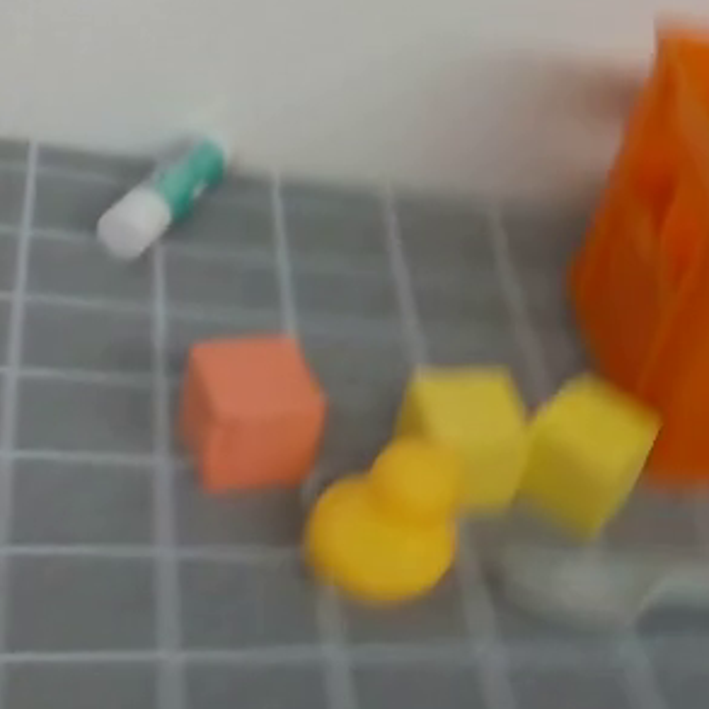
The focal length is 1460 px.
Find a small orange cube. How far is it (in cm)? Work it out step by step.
Position in the image: (255, 407)
Endpoints: (252, 337), (252, 487)
Apparent span = 487 − 337 = 150 px
Physical span ≈ 5.0 cm
Depth = focal length × physical span ÷ apparent span = 1460 × 5.0 ÷ 150 = 48.7 cm
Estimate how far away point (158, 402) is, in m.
0.51
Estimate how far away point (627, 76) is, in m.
0.64
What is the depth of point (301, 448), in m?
0.49
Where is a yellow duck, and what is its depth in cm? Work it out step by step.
Position in the image: (383, 526)
Endpoints: (382, 451), (382, 603)
Apparent span = 603 − 451 = 152 px
Physical span ≈ 4.8 cm
Depth = focal length × physical span ÷ apparent span = 1460 × 4.8 ÷ 152 = 46.1 cm
